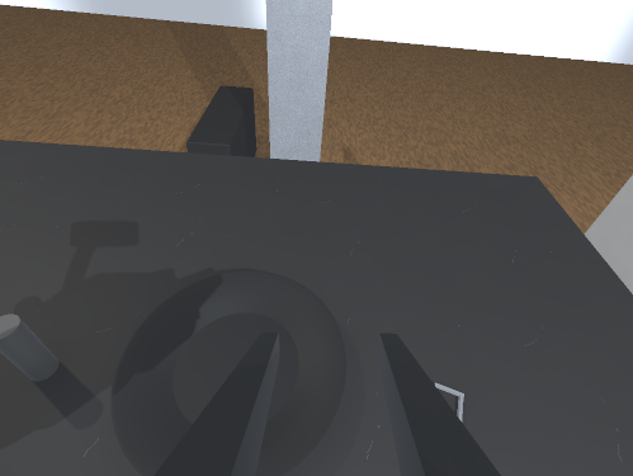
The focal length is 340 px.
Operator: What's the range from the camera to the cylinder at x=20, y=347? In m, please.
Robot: 0.271
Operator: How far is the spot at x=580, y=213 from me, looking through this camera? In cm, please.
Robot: 175.4
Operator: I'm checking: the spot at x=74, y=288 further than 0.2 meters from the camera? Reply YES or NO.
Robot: YES.
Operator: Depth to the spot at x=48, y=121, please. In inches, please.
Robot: 80.6
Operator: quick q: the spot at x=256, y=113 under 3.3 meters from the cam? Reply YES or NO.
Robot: YES.
